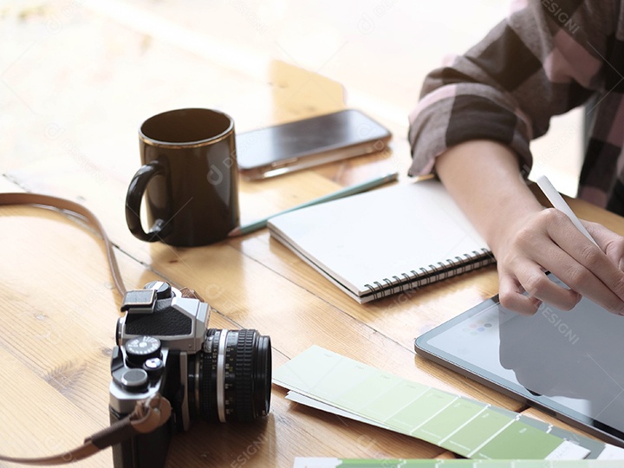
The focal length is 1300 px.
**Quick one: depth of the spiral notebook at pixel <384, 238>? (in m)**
Roughly 0.979 metres from the viewpoint.

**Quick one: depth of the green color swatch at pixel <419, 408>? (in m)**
Roughly 0.798 metres from the viewpoint.

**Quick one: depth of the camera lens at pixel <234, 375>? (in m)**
Roughly 0.766 metres from the viewpoint.

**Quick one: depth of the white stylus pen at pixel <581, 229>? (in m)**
Roughly 0.894 metres from the viewpoint.

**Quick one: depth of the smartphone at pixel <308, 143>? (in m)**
Roughly 1.140 metres from the viewpoint.

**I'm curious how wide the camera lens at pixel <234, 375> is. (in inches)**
It measures about 2.1 inches.

